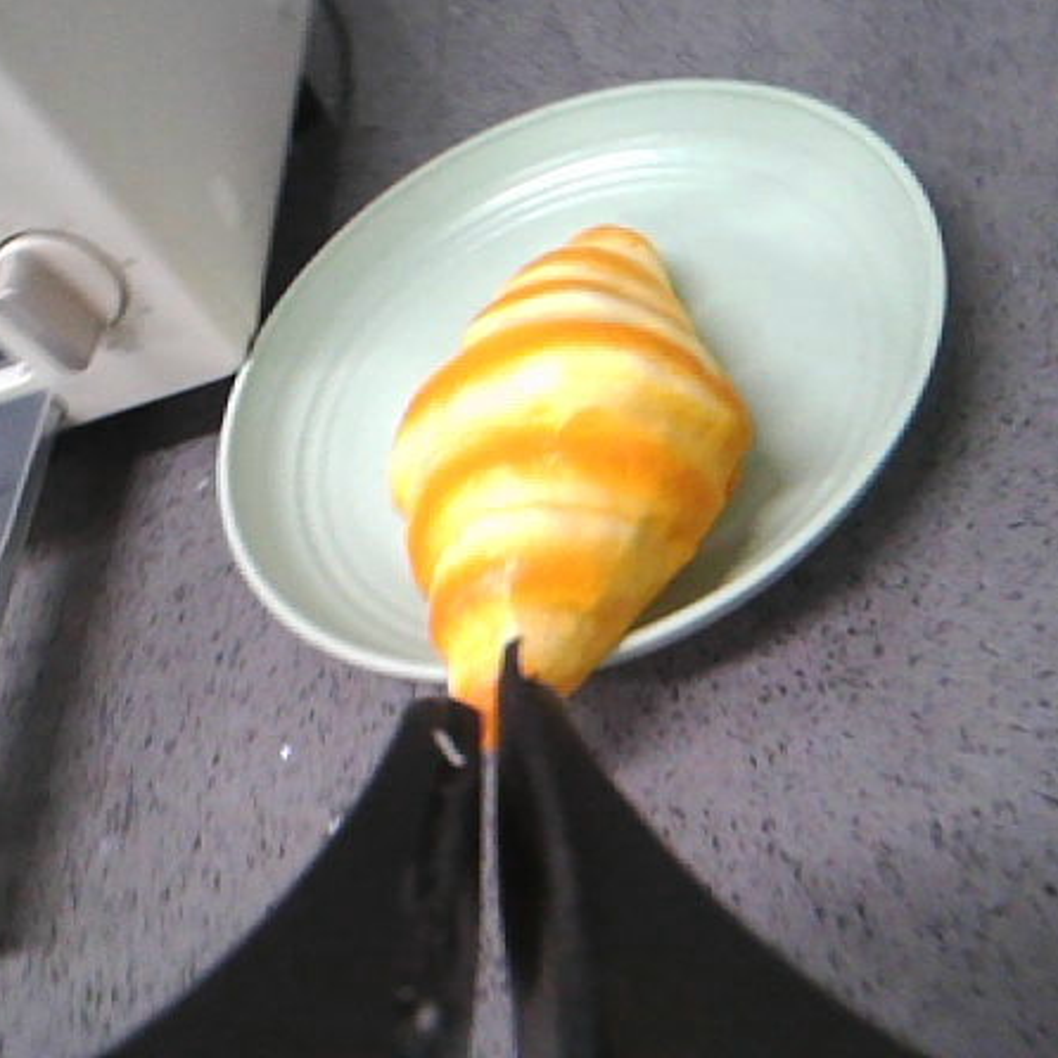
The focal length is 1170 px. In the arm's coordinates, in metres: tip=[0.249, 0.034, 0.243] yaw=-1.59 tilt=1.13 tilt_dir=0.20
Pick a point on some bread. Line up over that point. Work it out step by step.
Bread: pixel (568, 449)
Going straight down, the gripper lands at: (490, 782)
Error right in the image ≈ -0.012 m, ignoring height (the point only appears right of the landing spot because of the viewpoint)
Error up in the image ≈ 0.104 m
Image right, in the arm's axes = (cos(yaw), sin(yaw)) = (cos(-1.59), sin(-1.59)) = (-0.019, -1.000)
Image up, in the arm's axes = (-sin(yaw), cos(yaw)) = (1.000, -0.019)
Move = error right * image right + error up * image up = -0.012 * (-0.019, -1.000) + 0.104 * (1.000, -0.019) = (0.104, 0.010) m
New position = tip + move = (0.249, 0.034) + (0.104, 0.010) = (0.353, 0.044) m
Distance to move = sqrt(0.104^2 + 0.010^2) = 0.104 m
Lined up already (within 0.02 m)? 0.104 >= 0.02, so no
